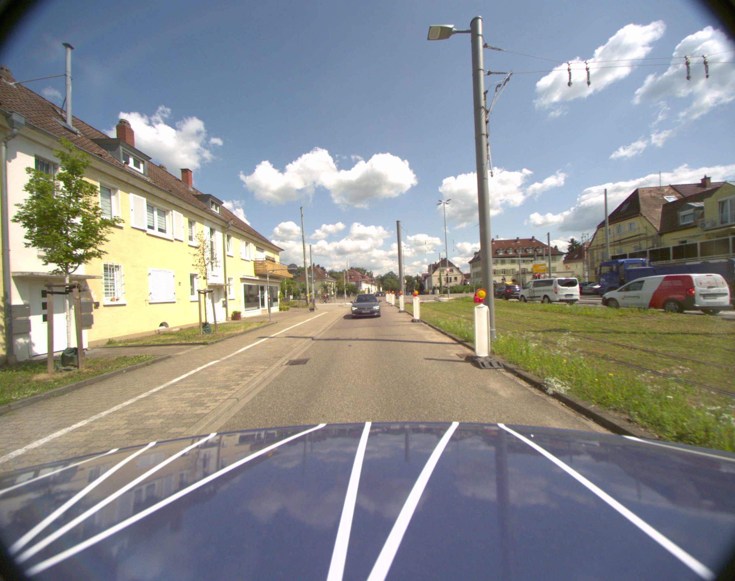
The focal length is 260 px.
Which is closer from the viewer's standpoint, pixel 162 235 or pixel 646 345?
pixel 646 345

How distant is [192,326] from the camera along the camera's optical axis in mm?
13207

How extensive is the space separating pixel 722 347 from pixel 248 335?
1472 centimetres

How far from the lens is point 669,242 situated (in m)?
26.5

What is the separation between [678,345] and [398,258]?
20666 mm

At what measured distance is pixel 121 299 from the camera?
378 inches

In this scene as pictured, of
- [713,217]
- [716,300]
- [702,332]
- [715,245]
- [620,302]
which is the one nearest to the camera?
[702,332]

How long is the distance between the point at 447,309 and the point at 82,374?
19958 mm

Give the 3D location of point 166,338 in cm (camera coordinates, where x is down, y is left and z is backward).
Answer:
(184, 835, -1066)

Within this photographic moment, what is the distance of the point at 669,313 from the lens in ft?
35.0

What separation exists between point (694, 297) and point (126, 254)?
22.9 metres

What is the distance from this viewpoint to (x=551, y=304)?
18.9 meters

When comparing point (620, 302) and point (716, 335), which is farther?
point (620, 302)

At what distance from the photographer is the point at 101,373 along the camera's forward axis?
5712 mm

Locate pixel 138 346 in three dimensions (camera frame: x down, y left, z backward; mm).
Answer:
(1838, 8003, -8961)

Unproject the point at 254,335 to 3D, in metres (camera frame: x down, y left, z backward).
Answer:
(1.77, 4.86, -10.93)

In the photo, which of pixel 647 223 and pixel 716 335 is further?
pixel 647 223

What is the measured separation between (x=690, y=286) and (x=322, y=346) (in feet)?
50.3

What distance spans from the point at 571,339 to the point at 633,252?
33812 mm

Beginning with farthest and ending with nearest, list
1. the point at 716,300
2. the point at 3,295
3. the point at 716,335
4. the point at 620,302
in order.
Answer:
the point at 620,302
the point at 716,300
the point at 716,335
the point at 3,295

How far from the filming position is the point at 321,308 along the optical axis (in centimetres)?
2913

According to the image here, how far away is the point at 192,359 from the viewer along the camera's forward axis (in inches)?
281

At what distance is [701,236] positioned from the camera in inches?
842
